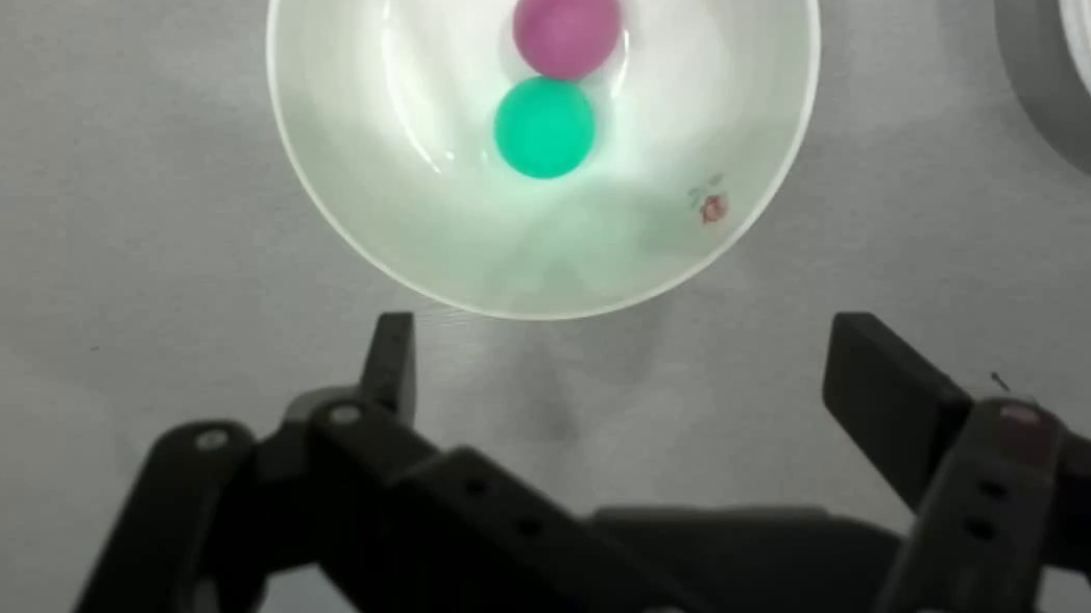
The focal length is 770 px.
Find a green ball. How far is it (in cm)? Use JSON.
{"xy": [547, 119], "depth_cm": 28.5}
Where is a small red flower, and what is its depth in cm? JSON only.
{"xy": [713, 204], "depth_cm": 27.1}
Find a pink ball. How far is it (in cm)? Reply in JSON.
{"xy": [565, 17], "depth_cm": 27.1}
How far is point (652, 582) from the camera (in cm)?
7.5
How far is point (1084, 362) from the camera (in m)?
0.34
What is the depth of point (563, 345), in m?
0.38
